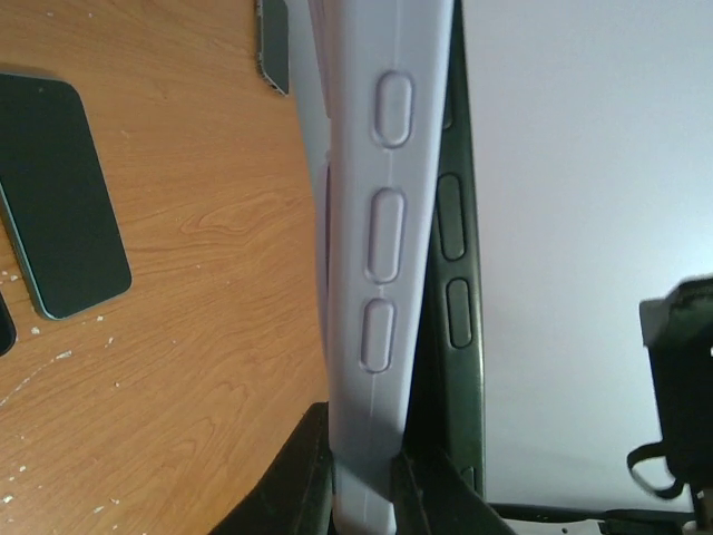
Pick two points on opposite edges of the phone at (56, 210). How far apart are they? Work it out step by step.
True span ≈ 14.6 cm
Edge pixels: (18, 74), (85, 309)
Span in the image = √((85 - 18)² + (309 - 74)²) = 244 px
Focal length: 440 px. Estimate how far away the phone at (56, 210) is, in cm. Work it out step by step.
Distance from the camera = focal length × true span / span in the image = 440 × 14.6 / 244 = 26.3 cm
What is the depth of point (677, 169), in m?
0.589
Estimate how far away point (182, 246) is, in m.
0.389
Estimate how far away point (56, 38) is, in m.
0.290
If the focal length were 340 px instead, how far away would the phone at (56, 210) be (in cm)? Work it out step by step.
Distance from the camera = focal length × true span / span in the image = 340 × 14.6 / 244 = 20.3 cm
